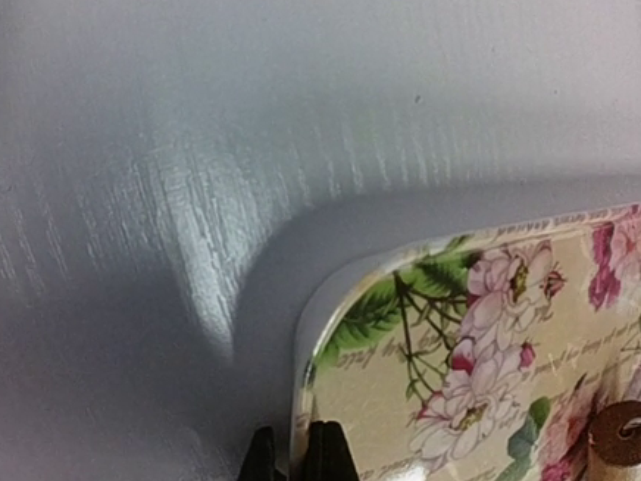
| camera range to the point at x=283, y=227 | 8.9 cm |
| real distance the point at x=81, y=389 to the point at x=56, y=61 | 5.5 cm |
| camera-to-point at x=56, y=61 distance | 6.4 cm |
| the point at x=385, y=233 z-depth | 10.0 cm |
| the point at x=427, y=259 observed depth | 10.4 cm |
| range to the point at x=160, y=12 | 6.9 cm |
